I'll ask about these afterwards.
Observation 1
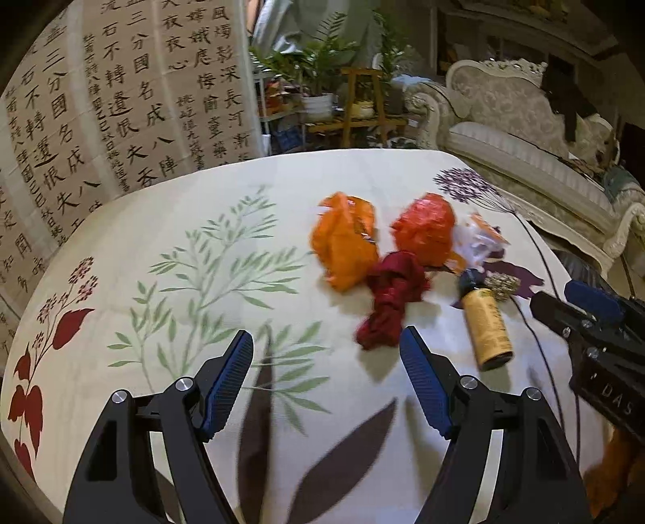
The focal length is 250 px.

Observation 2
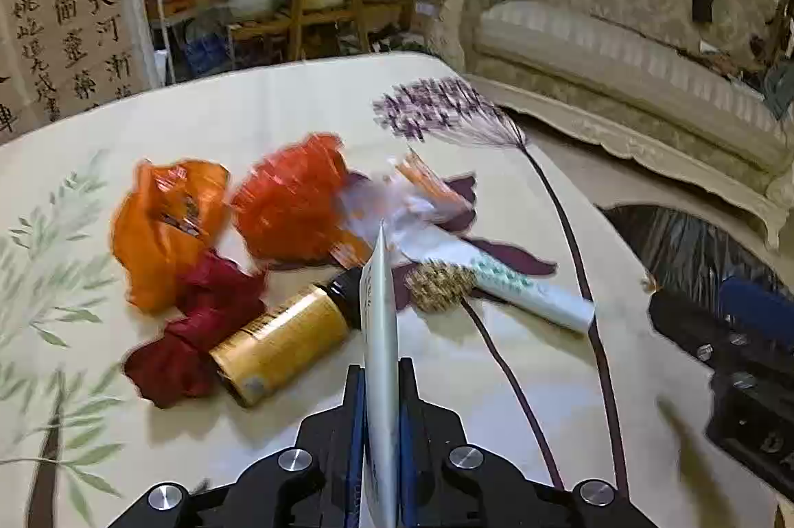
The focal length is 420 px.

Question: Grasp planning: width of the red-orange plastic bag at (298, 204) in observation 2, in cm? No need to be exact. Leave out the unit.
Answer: 5

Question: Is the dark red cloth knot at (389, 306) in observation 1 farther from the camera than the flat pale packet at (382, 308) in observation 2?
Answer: Yes.

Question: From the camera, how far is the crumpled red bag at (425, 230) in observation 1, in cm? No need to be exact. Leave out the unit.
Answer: 17

